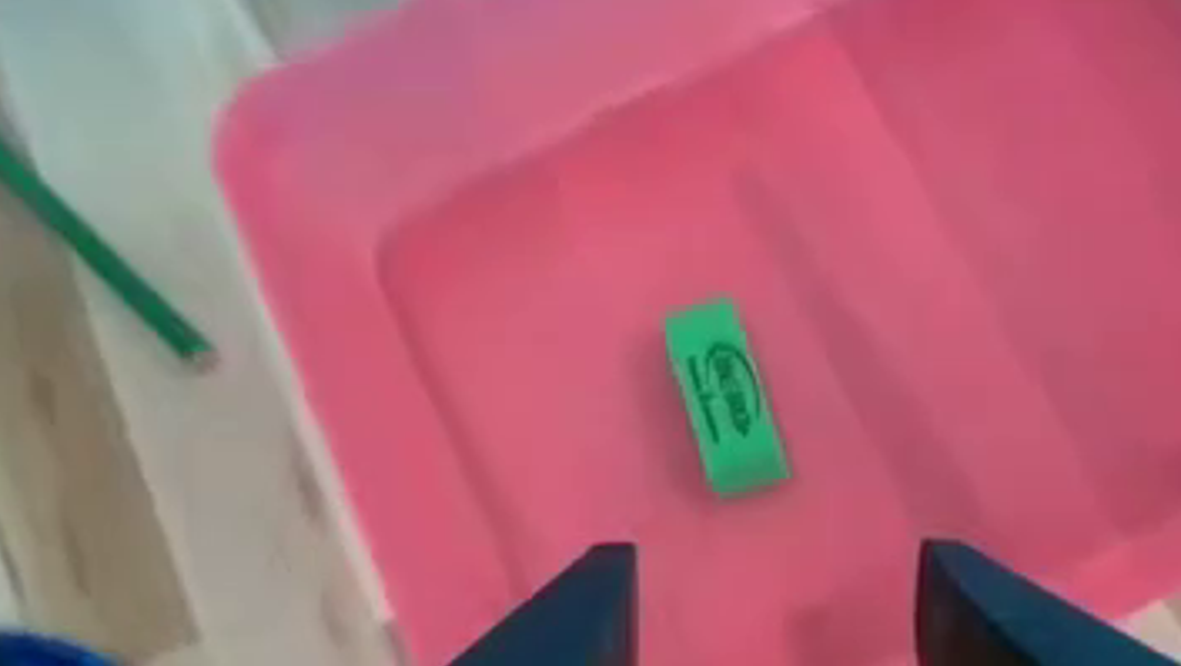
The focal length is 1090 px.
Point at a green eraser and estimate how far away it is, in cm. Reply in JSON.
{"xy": [707, 336], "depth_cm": 27.8}
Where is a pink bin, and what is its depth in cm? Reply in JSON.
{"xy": [1025, 81], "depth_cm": 29.6}
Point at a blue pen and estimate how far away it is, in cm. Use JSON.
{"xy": [31, 664], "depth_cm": 27.9}
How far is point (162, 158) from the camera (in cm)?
31.6
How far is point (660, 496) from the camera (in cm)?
28.0
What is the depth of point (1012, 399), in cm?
27.7
